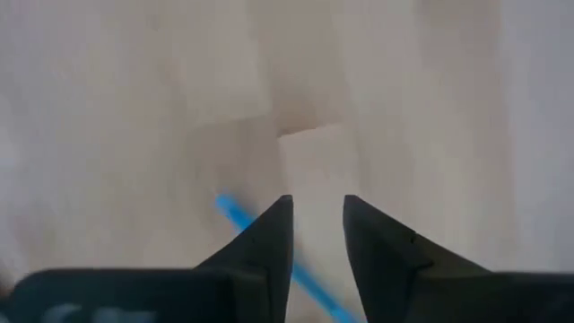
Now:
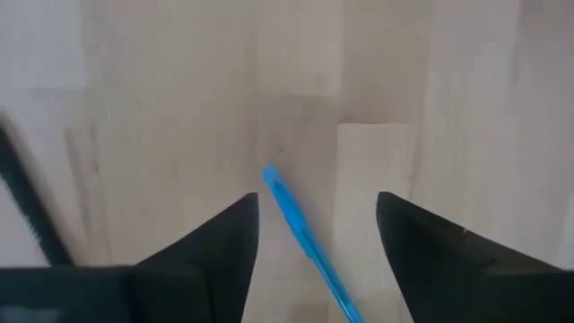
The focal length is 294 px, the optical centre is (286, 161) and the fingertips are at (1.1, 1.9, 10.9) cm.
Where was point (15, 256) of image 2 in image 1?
out of view
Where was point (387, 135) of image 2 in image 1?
[326, 137]
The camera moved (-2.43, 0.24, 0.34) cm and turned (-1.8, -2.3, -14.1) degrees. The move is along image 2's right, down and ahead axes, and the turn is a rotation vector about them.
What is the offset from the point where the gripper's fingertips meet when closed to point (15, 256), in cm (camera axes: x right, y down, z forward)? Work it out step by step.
In image 1: out of view, so can't triangulate
Depth by eye ≈ 18.2 cm
Right of the camera ≈ -17.0 cm
Down from the camera ≈ 5.9 cm
From the fingertips = (right, down, depth) − fingertips = (-17.0, 5.9, 18.2) − (1.1, 1.9, 10.9) = (-18.1, 4.0, 7.3) cm
Is that point where the fingertips would close? no
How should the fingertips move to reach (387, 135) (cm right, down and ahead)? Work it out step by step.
In image 1: (326, 137)
Lens distortion: small
With the camera's turn undone = (326, 137) rotated by (1.8, 2.3, 14.1) degrees = (344, 140)
Parallax in x = 344 − 387 = -43 px
Pixels from centre = 344 − 286 = 58 px
Depth = (focal length × move right − pixels from centre × move ahead) / parallax = (294 × (-2.43) − 58 × 0.34) / (-43) = (-714.42 − 19.72) / (-43) = -734.14 / (-43) = 17.1 cm
Right of the camera = (x − centre x) × depth / focal length = (387 − 286) × 17.1 / 294 = 5.9 cm
Down from the camera = (y − centre y) × depth / focal length = (135 − 161) × 17.1 / 294 = -1.5 cm
From the fingertips = (right, down, depth) − fingertips = (5.9, -1.5, 17.1) − (1.1, 1.9, 10.9) = (4.8, -3.4, 6.2) cm
Is that point where the fingertips would close? no
